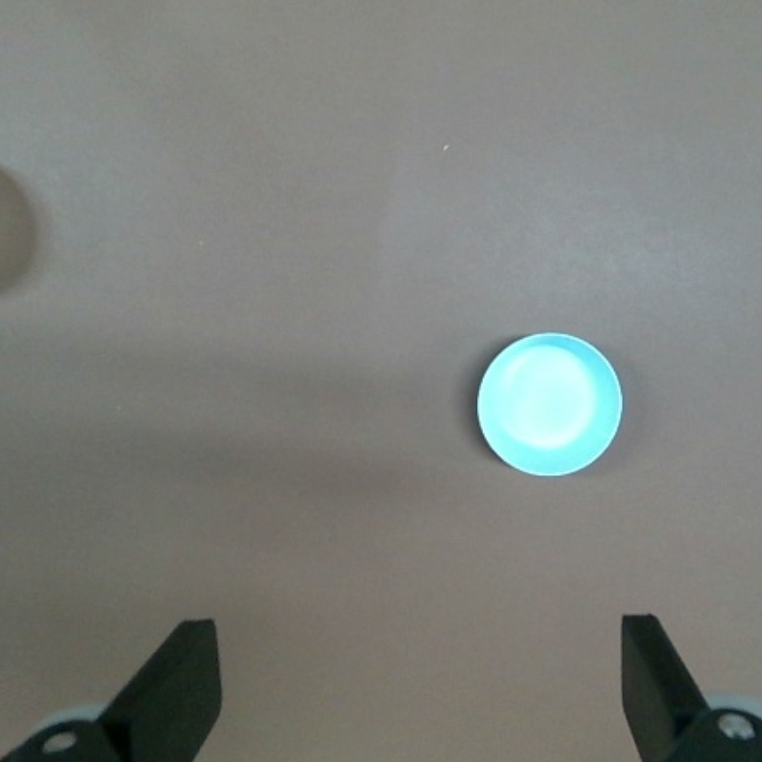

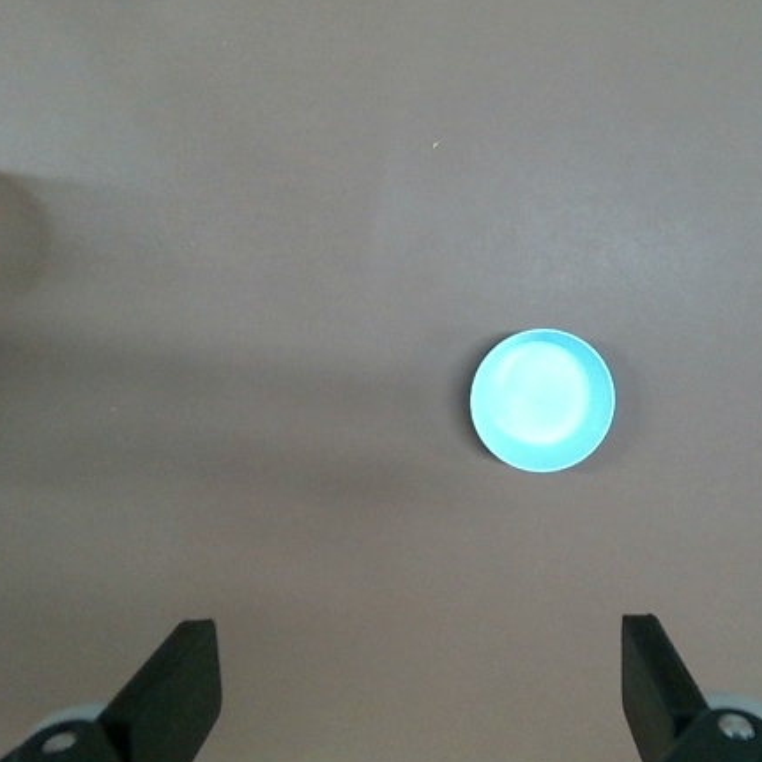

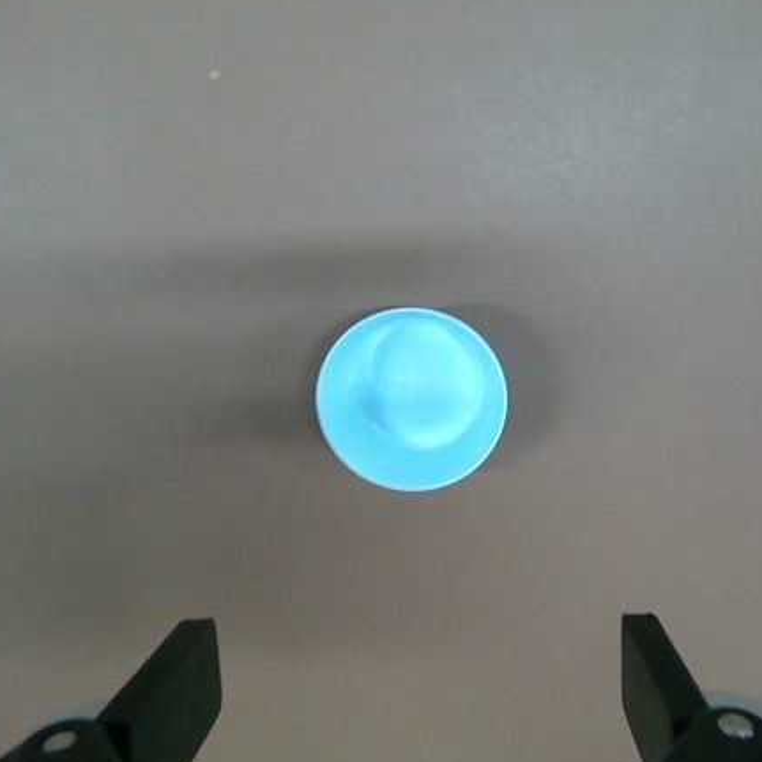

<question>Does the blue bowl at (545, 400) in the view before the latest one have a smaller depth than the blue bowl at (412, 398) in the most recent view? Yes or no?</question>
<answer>no</answer>
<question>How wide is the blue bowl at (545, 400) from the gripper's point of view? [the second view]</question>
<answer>12.5 cm</answer>
